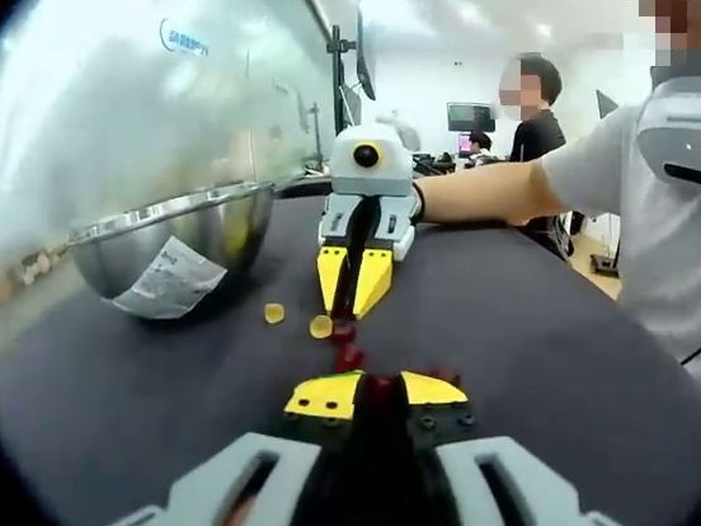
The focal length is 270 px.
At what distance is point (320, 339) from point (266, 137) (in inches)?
52.06

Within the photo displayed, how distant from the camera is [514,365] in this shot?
126 millimetres

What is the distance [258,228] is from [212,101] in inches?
32.98

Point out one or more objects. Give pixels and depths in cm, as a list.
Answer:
- red candy [376, 385]: 11.6 cm

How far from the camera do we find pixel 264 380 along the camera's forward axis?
13.6cm

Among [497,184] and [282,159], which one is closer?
[497,184]

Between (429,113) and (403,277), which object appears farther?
(429,113)

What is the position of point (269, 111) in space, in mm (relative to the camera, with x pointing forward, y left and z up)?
(1209, 440, 793)

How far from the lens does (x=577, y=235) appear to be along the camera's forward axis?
250.0cm

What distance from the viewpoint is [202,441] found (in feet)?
0.307

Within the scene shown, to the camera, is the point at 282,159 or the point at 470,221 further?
the point at 282,159

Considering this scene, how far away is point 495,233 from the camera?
0.346m

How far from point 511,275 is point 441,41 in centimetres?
409.1

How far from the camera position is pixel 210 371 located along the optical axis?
14.1 cm

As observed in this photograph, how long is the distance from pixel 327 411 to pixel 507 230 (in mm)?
381

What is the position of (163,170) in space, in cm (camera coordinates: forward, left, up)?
(55.4, 50.2, 23.9)

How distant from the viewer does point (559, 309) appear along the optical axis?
0.540 feet

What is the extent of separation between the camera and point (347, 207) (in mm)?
254
